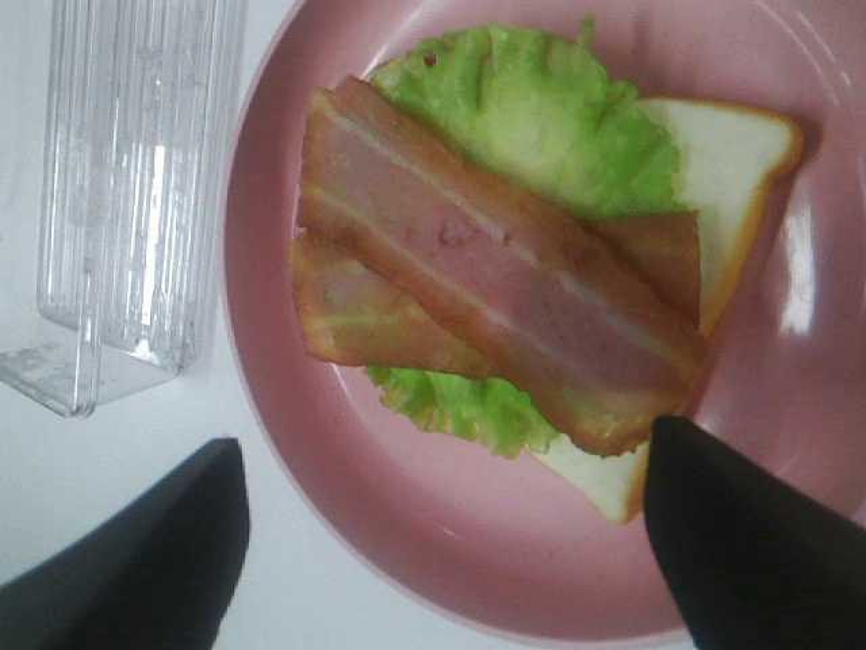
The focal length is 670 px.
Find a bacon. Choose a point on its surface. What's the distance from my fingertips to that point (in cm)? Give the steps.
Where the fingertips would meet: pixel (434, 476), depth ≈ 12.0 cm
Bacon: pixel (494, 260), depth ≈ 17.8 cm
Ahead = object depth - fingertip depth = 17.8 - 12.0 = 5.8 cm
Right of the fingertips ≈ 1.6 cm
Down from the fingertips ≈ -4.2 cm
Total distance = √(ahead² + right² + down²) = √(5.8² + 1.6² + (-4.2)²) = 7.3 cm
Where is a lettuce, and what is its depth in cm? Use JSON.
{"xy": [524, 100], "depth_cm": 17.7}
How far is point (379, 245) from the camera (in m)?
0.199
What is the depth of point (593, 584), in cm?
18.5
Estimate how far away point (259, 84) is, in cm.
22.1
